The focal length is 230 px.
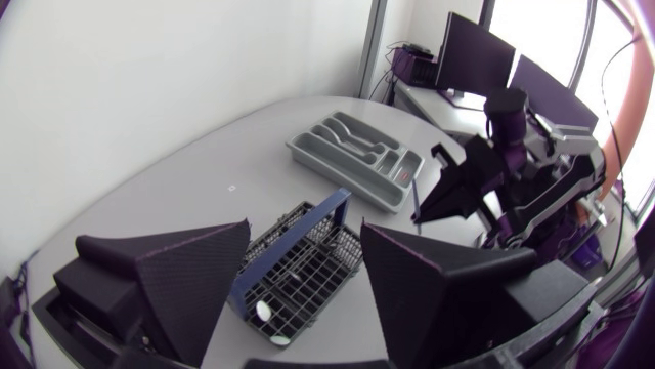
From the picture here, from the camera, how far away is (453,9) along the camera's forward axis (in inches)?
58.24

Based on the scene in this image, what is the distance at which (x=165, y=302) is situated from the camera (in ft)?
0.142

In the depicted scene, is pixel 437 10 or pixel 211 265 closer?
pixel 211 265

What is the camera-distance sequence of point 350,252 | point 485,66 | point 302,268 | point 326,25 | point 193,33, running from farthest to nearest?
point 485,66 → point 326,25 → point 193,33 → point 350,252 → point 302,268

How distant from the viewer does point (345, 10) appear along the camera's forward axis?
3.281ft

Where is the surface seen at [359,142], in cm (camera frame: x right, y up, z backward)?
(13.8, 7.9, -75.2)

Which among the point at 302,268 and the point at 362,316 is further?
the point at 362,316

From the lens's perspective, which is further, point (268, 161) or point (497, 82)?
point (497, 82)

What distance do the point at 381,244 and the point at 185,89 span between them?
0.720 meters

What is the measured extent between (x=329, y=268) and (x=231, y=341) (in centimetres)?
22.9

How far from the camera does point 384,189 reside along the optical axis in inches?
24.27

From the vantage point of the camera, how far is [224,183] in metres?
0.578

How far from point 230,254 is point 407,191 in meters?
0.577

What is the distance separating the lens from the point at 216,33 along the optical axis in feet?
1.889

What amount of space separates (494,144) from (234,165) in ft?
2.023

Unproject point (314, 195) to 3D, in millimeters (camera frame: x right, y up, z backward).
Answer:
(-8, -72, -588)

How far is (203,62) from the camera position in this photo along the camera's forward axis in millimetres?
596

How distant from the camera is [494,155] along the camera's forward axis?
0.224 meters

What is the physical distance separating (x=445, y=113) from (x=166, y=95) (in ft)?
4.230

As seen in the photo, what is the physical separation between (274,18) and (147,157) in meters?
0.648

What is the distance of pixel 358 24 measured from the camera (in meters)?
1.155

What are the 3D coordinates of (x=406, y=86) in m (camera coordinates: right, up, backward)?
(0.562, 0.508, -1.330)

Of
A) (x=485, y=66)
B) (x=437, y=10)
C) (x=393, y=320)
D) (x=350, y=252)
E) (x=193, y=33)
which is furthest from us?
(x=437, y=10)
